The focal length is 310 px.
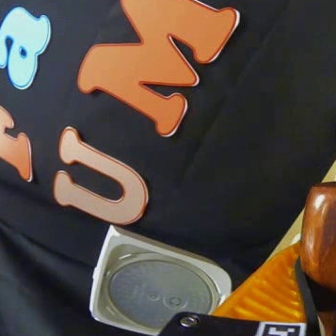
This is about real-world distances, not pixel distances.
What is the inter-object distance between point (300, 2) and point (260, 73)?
209 millimetres

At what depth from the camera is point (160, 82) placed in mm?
674

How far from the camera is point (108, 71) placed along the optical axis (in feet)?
2.282

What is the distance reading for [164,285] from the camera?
51.5cm

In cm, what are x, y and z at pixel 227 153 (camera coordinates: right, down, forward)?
(15.2, -4.1, 74.7)

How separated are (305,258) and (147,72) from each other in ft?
2.105

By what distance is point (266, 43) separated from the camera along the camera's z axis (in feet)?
1.880

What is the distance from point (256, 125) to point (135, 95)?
0.310 meters

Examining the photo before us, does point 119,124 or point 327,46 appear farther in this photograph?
point 119,124

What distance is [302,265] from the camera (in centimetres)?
10.7

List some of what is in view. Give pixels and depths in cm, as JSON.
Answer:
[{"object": "wooden spoon", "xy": [334, 231], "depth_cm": 9.2}]

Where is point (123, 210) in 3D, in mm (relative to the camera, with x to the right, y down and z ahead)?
(-150, 150, 939)

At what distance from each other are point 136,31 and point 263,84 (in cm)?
33.2

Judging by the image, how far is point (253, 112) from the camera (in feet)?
2.185

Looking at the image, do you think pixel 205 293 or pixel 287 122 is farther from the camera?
pixel 287 122

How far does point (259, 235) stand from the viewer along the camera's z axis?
0.888 meters

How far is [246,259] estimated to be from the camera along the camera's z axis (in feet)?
3.165

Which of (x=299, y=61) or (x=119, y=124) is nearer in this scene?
(x=299, y=61)
